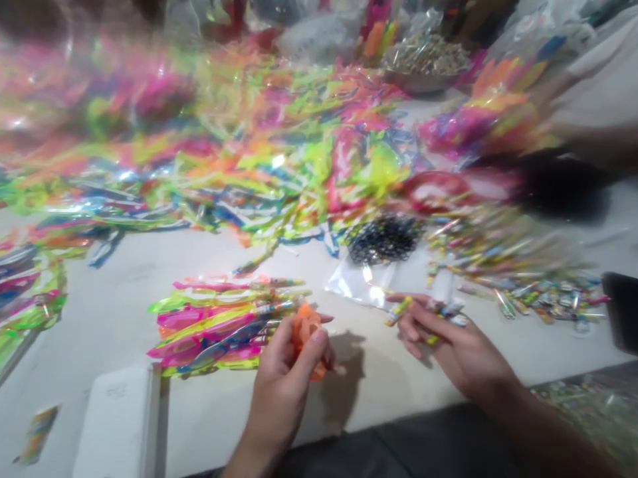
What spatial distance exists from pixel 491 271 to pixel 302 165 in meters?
0.462

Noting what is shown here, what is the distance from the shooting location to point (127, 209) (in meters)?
0.453

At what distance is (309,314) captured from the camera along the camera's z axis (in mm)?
218

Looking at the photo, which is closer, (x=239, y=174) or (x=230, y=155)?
(x=239, y=174)

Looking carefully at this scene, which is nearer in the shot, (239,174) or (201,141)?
(239,174)

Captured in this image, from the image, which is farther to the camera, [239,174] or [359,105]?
[359,105]

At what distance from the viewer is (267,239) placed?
411mm

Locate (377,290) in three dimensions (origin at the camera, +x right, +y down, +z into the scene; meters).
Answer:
(0.100, 0.118, 0.357)

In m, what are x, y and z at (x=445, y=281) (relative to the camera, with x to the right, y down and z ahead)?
(0.223, 0.098, 0.363)

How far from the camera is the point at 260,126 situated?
2.160 ft

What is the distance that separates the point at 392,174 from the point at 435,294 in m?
0.315

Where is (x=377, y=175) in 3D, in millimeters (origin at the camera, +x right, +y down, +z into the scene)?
(120, -174, 430)

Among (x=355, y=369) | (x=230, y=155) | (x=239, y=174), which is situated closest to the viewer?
(x=355, y=369)

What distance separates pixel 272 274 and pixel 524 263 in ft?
1.461

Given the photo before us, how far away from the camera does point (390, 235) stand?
39.3 centimetres

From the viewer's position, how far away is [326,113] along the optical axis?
25.33 inches

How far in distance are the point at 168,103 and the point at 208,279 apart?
2.248 ft

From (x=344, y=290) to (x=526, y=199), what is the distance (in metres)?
0.455

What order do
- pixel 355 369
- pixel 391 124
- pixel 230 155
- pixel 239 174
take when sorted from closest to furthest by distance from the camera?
pixel 355 369
pixel 239 174
pixel 230 155
pixel 391 124

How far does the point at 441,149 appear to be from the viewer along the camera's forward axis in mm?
583

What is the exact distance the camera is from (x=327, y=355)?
8.27 inches

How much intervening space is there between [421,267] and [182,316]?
0.396 m

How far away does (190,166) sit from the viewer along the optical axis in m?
0.522
